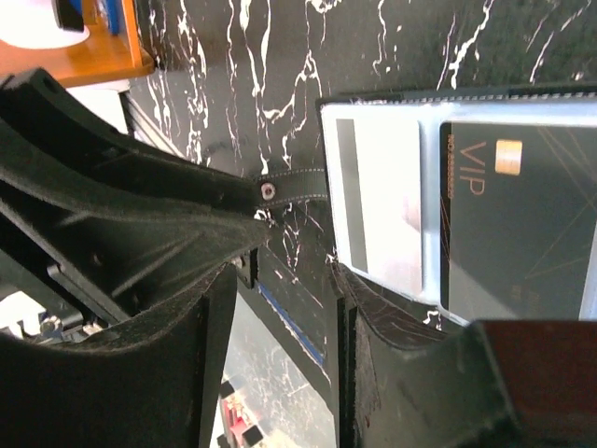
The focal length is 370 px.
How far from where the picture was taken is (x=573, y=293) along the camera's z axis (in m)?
0.12

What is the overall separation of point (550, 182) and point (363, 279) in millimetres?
120

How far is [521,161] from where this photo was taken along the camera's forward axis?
118mm

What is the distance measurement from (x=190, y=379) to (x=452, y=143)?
118 millimetres

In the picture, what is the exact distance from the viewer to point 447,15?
5.19 inches

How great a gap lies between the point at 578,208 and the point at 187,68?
1.083ft

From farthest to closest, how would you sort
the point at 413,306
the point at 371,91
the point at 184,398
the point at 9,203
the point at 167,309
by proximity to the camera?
the point at 413,306 > the point at 371,91 > the point at 9,203 > the point at 167,309 > the point at 184,398

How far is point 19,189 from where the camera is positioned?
126 millimetres

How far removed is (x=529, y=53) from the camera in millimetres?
115

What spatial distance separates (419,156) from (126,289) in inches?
5.72

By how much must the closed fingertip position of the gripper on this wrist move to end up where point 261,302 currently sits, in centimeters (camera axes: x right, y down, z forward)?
(-3.3, 6.6, 25.5)

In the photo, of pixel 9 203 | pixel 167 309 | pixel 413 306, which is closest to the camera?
pixel 167 309

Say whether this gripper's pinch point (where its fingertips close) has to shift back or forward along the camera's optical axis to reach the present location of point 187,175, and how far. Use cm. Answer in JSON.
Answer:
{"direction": "forward", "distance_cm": 3.8}

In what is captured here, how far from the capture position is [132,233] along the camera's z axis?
0.526 ft

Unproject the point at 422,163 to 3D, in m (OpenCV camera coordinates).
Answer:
(0.051, -0.026, 0.152)

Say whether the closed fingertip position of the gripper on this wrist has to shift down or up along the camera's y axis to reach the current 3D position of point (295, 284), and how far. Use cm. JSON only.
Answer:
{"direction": "down", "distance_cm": 3.2}

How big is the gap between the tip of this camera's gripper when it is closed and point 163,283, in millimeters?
69

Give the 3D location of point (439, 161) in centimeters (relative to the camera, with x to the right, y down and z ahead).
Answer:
(5.6, -2.6, 14.5)

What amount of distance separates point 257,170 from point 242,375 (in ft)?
1.44

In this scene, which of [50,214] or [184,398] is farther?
[50,214]

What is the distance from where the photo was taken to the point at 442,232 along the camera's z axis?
6.10 inches

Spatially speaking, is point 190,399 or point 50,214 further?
point 50,214

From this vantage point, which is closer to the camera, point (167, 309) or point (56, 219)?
point (167, 309)

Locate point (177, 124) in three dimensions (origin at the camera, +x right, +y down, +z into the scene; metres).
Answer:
(-0.140, -0.118, 0.421)

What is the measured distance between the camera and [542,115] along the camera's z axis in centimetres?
11.0

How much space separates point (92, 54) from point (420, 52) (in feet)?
1.29

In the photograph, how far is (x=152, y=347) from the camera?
0.07 metres
